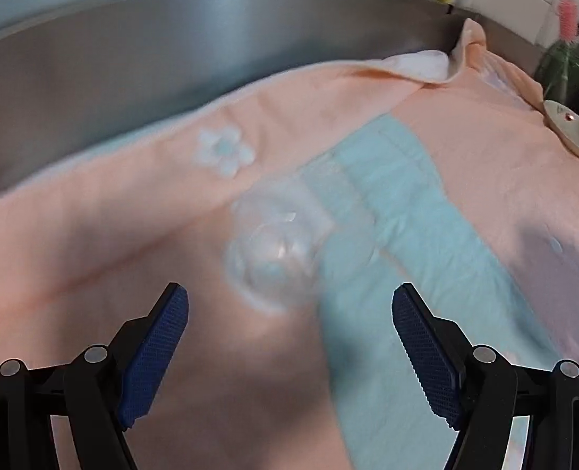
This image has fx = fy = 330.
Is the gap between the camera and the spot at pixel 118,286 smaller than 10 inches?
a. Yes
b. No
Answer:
a.
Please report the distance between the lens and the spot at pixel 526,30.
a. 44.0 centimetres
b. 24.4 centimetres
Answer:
a.
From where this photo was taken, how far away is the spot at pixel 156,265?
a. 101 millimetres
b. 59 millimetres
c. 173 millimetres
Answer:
c.
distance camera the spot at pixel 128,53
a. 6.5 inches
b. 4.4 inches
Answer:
a.
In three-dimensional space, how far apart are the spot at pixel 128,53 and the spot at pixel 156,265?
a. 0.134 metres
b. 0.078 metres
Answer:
a.
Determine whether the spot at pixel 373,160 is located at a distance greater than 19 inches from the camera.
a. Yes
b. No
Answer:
b.
